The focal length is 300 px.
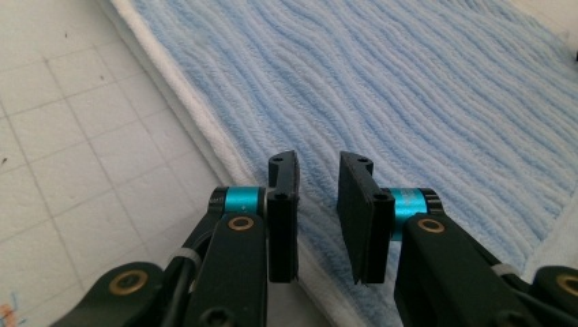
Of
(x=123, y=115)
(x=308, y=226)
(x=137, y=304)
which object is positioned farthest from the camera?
(x=123, y=115)

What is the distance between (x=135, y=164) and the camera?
4.40 inches

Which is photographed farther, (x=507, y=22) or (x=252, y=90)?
(x=507, y=22)

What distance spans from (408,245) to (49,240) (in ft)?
0.35

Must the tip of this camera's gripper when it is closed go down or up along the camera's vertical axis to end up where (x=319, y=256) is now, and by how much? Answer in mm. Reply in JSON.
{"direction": "down", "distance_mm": 22}

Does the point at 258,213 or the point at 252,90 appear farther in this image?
the point at 252,90

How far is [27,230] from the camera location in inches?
3.68

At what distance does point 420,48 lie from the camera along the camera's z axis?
0.18m

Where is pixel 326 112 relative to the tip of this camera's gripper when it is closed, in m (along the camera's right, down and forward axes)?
(0.008, -0.032, 0.029)

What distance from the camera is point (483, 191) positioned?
0.419 ft

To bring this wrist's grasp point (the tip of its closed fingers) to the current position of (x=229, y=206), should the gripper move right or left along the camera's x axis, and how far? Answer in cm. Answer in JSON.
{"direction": "left", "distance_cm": 2.6}

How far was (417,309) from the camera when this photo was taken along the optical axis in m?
0.07

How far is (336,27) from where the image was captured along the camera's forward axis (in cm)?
17.6

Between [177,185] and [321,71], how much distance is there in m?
0.09

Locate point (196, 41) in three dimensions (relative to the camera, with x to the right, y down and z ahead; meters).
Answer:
(-0.047, -0.063, 0.151)

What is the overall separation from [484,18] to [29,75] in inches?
10.94

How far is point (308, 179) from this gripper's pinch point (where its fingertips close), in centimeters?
0.8

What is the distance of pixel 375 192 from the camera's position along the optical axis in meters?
0.07

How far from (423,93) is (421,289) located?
12.8 centimetres

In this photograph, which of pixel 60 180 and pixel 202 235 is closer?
pixel 202 235

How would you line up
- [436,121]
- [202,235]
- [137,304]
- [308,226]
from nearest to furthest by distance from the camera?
[137,304] < [202,235] < [308,226] < [436,121]

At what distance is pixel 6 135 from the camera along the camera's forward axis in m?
0.11

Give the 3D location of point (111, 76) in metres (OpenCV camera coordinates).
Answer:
(-0.079, -0.038, 0.130)

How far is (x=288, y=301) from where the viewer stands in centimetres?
9.9

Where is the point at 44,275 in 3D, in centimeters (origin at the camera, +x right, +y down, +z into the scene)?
(-7.4, 3.4, 8.8)

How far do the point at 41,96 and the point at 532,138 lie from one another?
0.24 m

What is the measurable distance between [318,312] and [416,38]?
0.17 meters
